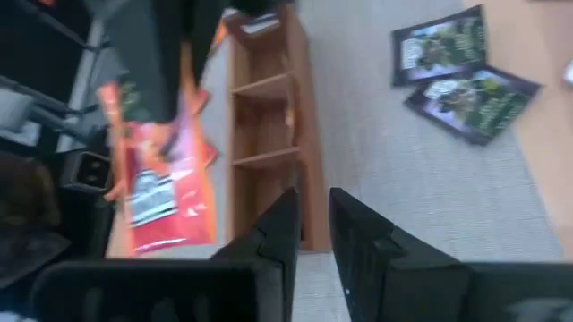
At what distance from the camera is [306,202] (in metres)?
0.217

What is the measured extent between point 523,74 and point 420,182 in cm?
11.9

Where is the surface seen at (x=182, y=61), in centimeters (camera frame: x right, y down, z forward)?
(-3.6, -3.4, 10.0)

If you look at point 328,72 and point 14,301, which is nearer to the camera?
point 328,72

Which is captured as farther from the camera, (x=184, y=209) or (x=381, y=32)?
(x=381, y=32)

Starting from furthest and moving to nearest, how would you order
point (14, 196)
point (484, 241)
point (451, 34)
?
point (14, 196)
point (451, 34)
point (484, 241)

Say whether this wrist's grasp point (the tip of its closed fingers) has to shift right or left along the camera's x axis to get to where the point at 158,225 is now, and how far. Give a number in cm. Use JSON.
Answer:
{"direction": "left", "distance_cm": 5.7}

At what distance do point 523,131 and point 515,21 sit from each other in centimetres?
10.2

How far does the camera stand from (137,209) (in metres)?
0.110

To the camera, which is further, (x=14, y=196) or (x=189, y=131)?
(x=14, y=196)

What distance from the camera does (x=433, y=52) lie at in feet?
0.864

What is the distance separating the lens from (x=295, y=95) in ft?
0.832

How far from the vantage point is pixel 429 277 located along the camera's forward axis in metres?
0.048

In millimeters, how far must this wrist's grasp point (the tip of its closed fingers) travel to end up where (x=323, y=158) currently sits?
172

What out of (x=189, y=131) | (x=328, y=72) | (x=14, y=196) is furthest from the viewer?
(x=14, y=196)

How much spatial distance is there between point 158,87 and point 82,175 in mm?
332

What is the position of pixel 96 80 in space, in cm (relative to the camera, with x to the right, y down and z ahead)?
(-131.3, -56.1, 200.3)

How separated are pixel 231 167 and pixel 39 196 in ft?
1.730

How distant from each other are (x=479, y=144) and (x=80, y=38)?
2.608 metres

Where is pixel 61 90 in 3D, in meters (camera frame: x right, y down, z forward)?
(-1.456, -0.456, 1.872)

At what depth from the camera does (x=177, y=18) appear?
9.5 cm

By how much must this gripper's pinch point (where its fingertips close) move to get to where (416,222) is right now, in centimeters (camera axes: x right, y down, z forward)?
(9.3, 3.0, 12.1)

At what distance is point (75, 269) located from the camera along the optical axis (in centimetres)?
3.5

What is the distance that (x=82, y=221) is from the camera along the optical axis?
1.965 ft

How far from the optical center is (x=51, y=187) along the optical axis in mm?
584

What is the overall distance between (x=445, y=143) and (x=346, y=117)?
0.090 meters

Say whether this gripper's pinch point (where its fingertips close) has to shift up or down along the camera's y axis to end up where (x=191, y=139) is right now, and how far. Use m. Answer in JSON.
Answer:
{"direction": "up", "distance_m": 0.026}
